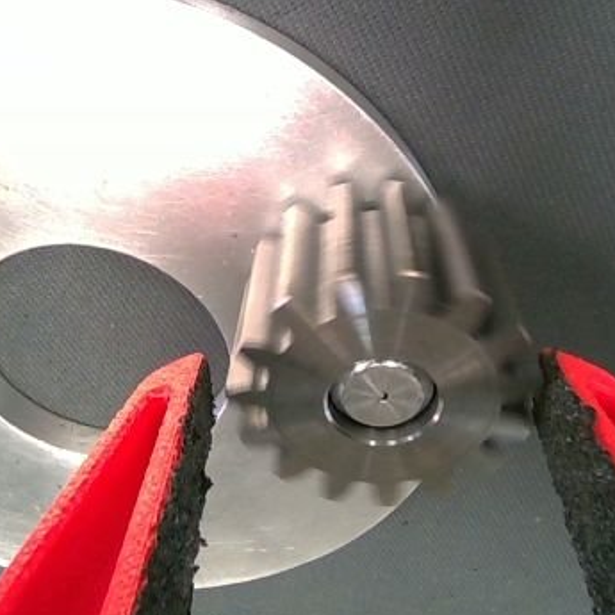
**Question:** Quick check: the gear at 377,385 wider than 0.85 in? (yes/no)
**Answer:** yes

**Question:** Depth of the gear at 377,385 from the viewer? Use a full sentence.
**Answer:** The distance from the camera to the gear at 377,385 is 3.5 in.

